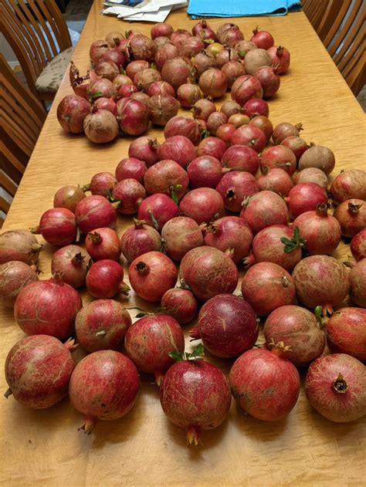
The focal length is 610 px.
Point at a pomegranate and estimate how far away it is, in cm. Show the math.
Pixel: (195, 397)
Edge pixels: (188, 360), (198, 443)
Size in the image = sqrt((198 - 188)^2 + (443 - 360)^2) = 84 px
Physical size: about 10.9 cm
Distance = focal length * physical size / size in the image = 610 * 10.9 / 84 = 79.2 cm
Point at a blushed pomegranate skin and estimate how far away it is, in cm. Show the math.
Pixel: (103, 387)
Edge pixels: (81, 428), (121, 353)
Size in the image = sqrt((121 - 81)^2 + (428 - 353)^2) = 85 px
Physical size: about 11.4 cm
Distance = focal length * physical size / size in the image = 610 * 11.4 / 85 = 81.8 cm
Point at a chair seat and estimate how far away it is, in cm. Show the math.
Pixel: (54, 72)
Edge pixels: (40, 92), (71, 47)
Size in the image = sqrt((71 - 40)^2 + (92 - 47)^2) = 55 px
Physical size: about 19.5 cm
Distance = focal length * physical size / size in the image = 610 * 19.5 / 55 = 216.3 cm
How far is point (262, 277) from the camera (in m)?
0.92
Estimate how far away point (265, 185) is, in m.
1.13
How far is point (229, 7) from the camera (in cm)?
206.1
